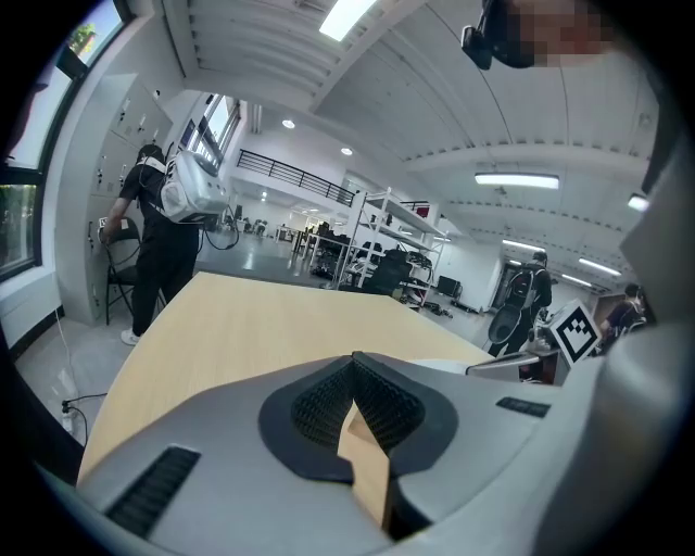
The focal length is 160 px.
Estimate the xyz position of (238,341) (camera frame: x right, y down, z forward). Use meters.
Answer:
(-0.220, 0.129, 0.277)

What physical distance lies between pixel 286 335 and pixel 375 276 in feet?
5.970

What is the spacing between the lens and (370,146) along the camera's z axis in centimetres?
221.0

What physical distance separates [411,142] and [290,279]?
108.95 inches

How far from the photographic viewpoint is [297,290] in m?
0.662

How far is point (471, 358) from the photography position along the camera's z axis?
0.462 m

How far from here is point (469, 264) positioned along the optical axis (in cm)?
499.3

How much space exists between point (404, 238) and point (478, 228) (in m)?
3.557

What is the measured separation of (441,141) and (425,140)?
0.781 ft

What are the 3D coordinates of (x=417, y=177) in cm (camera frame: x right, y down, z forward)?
(136.8, -198.2, 284.2)

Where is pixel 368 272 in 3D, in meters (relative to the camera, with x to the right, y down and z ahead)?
(0.304, -0.072, 2.501)

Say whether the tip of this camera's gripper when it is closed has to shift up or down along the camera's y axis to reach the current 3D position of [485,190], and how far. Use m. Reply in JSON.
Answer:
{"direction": "up", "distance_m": 1.689}

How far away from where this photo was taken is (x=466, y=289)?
16.639 ft

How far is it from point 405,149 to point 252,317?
3.092 meters

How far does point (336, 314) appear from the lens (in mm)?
560

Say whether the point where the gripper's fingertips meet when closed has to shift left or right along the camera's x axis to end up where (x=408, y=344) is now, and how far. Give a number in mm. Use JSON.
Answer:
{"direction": "right", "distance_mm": 182}

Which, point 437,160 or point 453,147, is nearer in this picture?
point 453,147

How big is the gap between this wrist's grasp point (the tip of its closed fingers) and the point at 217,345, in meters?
0.293

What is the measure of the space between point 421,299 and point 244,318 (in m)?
3.628

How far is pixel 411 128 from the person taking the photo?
171.0cm

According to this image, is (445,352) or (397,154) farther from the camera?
(397,154)

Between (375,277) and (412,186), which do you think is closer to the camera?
(375,277)

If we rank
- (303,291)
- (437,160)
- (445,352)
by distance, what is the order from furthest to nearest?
(437,160) > (303,291) > (445,352)

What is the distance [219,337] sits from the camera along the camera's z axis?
0.868 ft

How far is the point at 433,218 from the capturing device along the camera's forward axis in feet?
11.407

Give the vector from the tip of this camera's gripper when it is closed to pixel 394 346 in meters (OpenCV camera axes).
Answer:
(0.127, 0.154, 0.342)

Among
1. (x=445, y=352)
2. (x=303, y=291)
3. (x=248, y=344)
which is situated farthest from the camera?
(x=303, y=291)
